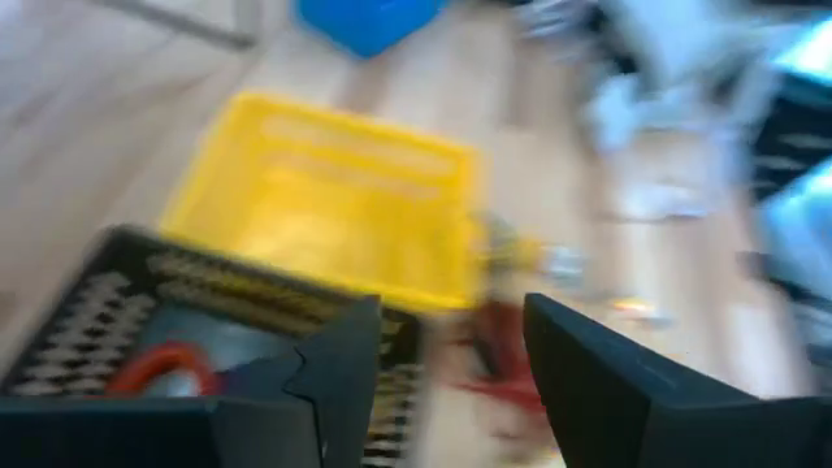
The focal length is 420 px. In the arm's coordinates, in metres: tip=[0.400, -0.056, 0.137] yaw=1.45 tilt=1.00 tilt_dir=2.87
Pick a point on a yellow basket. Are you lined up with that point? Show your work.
Yellow basket: at (328, 195)
Where the gripper would land if lowered vertically: (388, 412)
Error right in the image ≈ -0.044 m
Error up in the image ≈ 0.148 m
Image right, in the arm's axes = (cos(yaw), sin(yaw)) = (cos(1.45), sin(1.45)) = (0.121, 0.993)
Image up, in the arm's axes = (-sin(yaw), cos(yaw)) = (-0.993, 0.121)
Move = error right × image right + error up × image up = -0.044 × (0.121, 0.993) + 0.148 × (-0.993, 0.121) = (-0.152, -0.026) m
Target = tip + move = (0.400, -0.056) + (-0.152, -0.026) = (0.248, -0.082) m
Distance to move = √((-0.152)² + (-0.026)²) = 0.154 m
Lined up (within 0.02 m)? 0.154 ≥ 0.02, so no
